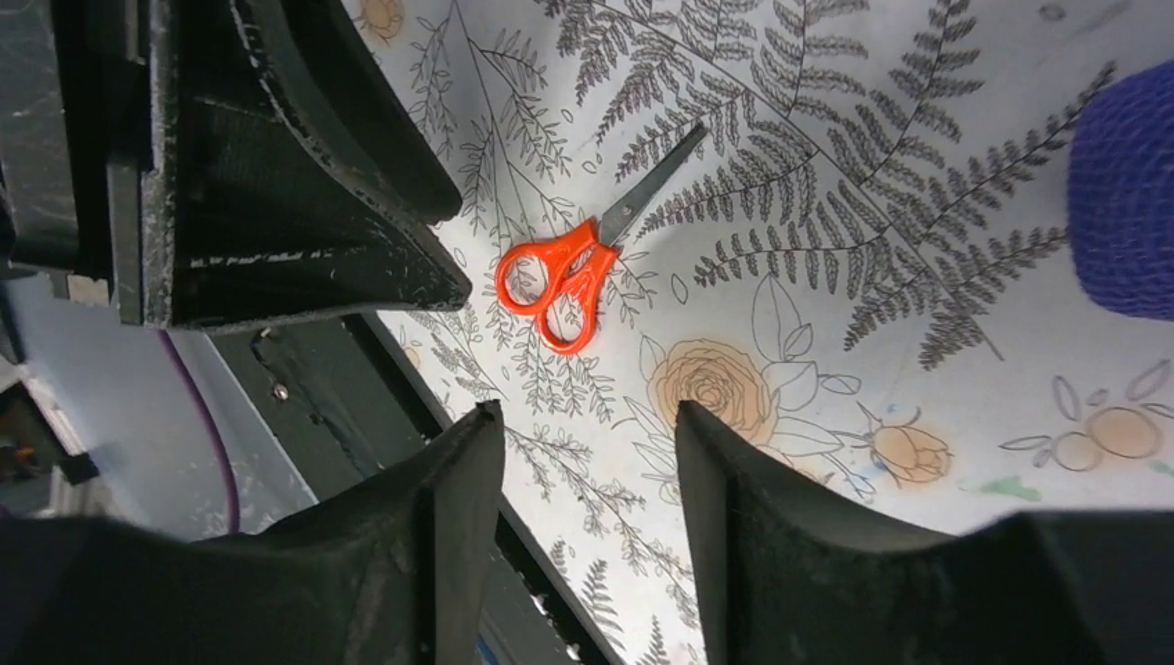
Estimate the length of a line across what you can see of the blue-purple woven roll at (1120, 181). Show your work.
Physical size ≈ 3.7 cm
Edge pixels: (1120, 82), (1120, 312)
Apparent size = 312 − 82 = 230 px
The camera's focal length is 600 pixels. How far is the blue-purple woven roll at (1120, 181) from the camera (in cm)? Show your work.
Distance = focal length × physical size / apparent size = 600 × 3.7 / 230 = 9.7 cm
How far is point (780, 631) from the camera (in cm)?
6.6
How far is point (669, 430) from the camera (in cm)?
20.0
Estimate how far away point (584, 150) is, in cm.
18.3
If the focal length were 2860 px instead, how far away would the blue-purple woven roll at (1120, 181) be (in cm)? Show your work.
Distance = focal length × physical size / apparent size = 2860 × 3.7 / 230 = 46.0 cm
